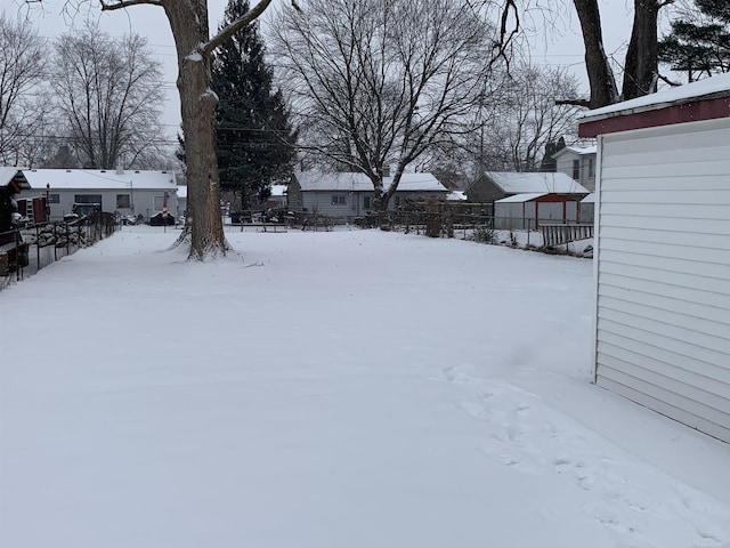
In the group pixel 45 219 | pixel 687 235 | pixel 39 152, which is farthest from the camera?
pixel 39 152

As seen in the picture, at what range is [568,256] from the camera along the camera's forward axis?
58.9 ft

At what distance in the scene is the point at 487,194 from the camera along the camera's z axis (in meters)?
41.2

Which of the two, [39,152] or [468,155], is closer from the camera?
[468,155]

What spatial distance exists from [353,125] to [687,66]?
69.4 feet

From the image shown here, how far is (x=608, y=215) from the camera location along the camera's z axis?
17.9ft

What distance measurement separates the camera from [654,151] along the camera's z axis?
4902 mm

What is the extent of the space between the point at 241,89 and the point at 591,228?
2728 cm

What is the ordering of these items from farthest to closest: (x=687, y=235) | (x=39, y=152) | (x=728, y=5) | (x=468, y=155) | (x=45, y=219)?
(x=39, y=152) → (x=468, y=155) → (x=45, y=219) → (x=728, y=5) → (x=687, y=235)

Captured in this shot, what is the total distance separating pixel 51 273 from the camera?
12602 mm

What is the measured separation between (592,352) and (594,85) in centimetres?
1181

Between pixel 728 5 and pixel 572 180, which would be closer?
pixel 728 5

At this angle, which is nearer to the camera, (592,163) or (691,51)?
(691,51)

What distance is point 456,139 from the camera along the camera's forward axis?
36.4m

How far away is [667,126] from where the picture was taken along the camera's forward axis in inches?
184

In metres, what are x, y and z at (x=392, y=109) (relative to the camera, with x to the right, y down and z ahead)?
(1.65, -9.70, 37.53)

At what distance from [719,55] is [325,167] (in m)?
24.3

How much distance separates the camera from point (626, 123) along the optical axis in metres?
4.94

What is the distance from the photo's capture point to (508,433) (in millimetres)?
4344

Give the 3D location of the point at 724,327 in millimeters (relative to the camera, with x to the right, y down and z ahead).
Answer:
(2415, 356, 4277)

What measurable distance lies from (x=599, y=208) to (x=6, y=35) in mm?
51608

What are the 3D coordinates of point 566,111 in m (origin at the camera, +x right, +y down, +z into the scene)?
(18.36, -14.82, 58.12)

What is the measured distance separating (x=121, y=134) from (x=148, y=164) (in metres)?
8.43
